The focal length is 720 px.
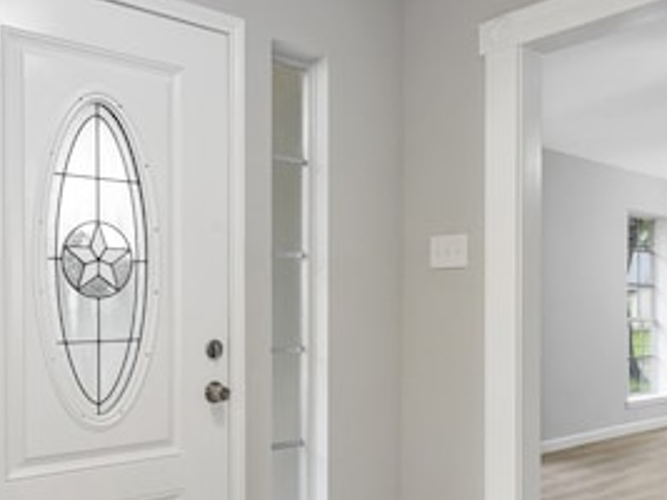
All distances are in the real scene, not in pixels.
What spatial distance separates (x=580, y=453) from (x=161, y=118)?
5187 mm

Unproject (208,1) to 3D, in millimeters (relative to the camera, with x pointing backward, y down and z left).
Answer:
(-2451, -825, 431)

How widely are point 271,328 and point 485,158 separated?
3.39 feet

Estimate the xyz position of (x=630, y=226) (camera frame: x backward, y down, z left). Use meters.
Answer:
(-7.82, -0.21, -3.04)

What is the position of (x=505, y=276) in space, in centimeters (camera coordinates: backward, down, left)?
(-270, 11, -62)

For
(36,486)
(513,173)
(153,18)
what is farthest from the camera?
(513,173)

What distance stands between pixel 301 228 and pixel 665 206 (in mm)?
6353

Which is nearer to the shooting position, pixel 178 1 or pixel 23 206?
pixel 23 206

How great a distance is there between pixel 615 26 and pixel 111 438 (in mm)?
2134

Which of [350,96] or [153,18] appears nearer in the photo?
[153,18]

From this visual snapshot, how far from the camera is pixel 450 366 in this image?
9.42 feet

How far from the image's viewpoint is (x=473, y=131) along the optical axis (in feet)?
9.41

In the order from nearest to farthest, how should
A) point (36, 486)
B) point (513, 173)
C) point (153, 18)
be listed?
point (36, 486), point (153, 18), point (513, 173)

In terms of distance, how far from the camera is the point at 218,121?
7.97 feet

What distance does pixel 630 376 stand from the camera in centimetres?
765

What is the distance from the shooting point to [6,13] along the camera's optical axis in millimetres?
1966

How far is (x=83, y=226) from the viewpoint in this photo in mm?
2090

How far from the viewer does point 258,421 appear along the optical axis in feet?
8.15

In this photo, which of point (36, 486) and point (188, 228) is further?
point (188, 228)

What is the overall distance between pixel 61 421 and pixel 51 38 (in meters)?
1.10

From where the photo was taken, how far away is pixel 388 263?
9.91 ft

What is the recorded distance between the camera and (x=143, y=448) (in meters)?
2.16

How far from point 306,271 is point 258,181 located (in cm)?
45
